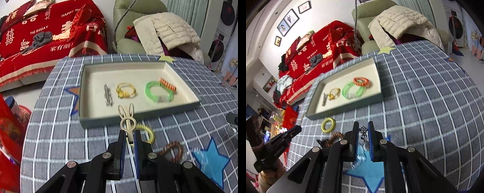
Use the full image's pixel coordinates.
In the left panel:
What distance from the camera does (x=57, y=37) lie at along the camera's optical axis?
3.540 feet

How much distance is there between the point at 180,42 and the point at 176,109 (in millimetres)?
572

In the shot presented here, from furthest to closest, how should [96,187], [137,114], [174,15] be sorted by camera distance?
[174,15] → [137,114] → [96,187]

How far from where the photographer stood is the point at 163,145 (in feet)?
0.63

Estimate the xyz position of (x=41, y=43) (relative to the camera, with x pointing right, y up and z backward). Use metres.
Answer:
(-0.849, 0.585, -0.935)

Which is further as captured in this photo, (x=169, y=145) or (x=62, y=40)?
(x=62, y=40)

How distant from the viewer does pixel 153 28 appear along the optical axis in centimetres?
67.0

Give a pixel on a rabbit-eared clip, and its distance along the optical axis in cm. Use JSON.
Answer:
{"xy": [127, 118], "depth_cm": 14.0}

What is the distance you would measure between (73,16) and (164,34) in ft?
3.89

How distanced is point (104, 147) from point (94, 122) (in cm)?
4.9

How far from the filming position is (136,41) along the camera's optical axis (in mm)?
803

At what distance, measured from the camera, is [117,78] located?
0.34 meters

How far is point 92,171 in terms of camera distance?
0.06 metres

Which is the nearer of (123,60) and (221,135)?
(221,135)

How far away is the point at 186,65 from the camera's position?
0.46 meters

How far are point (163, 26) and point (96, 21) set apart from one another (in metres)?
0.85

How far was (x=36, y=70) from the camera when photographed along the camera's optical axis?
88.6 cm

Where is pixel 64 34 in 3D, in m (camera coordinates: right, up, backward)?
(-0.667, 0.753, -1.111)
